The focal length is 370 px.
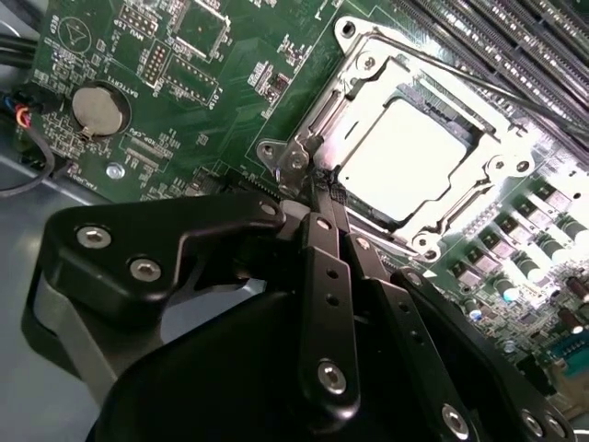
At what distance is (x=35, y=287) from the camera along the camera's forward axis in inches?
2.87

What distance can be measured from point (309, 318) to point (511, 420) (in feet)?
0.156

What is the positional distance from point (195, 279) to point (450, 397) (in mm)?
65

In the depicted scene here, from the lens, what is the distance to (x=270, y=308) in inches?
3.28

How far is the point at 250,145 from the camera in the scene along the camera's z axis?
0.510 ft

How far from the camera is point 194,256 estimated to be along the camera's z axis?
91 millimetres

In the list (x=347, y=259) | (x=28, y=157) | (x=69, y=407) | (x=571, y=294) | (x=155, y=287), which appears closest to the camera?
(x=155, y=287)

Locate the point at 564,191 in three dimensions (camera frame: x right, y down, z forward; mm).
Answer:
(121, -13, 161)

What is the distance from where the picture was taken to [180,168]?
16.2 cm

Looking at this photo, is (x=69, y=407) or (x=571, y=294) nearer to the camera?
(x=571, y=294)

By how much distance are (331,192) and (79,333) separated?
0.346 feet

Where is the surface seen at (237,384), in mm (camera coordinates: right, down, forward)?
(-10, 29, 64)

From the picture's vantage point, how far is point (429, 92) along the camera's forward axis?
0.139 meters

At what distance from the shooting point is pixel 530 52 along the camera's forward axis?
131 mm

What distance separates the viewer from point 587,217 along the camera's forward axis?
0.167 m

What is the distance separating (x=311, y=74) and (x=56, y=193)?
121mm

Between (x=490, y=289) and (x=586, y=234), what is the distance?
5.0 centimetres

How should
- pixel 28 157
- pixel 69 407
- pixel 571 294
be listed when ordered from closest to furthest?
pixel 28 157, pixel 571 294, pixel 69 407

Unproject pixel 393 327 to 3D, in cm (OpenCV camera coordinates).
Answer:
(2.3, 2.5, 8.3)

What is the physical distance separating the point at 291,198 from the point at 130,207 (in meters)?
0.090

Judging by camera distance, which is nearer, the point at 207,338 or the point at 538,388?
the point at 207,338

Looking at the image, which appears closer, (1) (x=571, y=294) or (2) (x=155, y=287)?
(2) (x=155, y=287)

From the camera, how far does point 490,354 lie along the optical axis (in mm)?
92
